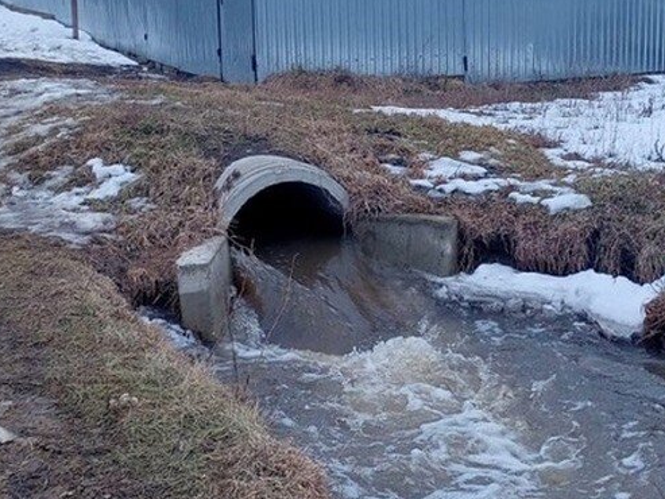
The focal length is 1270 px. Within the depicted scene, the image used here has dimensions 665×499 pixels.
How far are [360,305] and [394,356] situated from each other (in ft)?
3.75

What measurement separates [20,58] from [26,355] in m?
13.9

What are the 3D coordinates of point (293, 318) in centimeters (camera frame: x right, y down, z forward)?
(-28, 49, 902)

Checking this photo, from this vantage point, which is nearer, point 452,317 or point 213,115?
point 452,317

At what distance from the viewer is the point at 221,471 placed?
212 inches

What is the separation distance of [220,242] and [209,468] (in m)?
3.80

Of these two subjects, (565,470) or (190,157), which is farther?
(190,157)

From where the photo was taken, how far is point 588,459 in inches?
263

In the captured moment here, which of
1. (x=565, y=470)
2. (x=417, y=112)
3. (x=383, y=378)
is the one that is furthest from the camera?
(x=417, y=112)

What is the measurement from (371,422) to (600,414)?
4.48 feet

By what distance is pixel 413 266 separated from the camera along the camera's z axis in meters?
9.99

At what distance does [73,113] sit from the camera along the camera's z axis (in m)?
12.5

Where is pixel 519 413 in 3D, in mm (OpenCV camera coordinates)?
(1089, 952, 7317)

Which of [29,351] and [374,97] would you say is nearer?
[29,351]

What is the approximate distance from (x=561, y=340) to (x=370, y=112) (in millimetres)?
5124

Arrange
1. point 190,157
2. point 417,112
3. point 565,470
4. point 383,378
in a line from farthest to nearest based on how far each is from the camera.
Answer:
point 417,112, point 190,157, point 383,378, point 565,470

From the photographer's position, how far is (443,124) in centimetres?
1264

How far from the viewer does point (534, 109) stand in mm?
14479

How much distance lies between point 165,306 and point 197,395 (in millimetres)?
2548

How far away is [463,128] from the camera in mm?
12526

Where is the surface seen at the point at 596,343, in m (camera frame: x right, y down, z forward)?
(1.80, 0.64, 8.54)

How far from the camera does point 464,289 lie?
9541 millimetres

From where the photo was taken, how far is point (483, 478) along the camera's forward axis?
6393mm
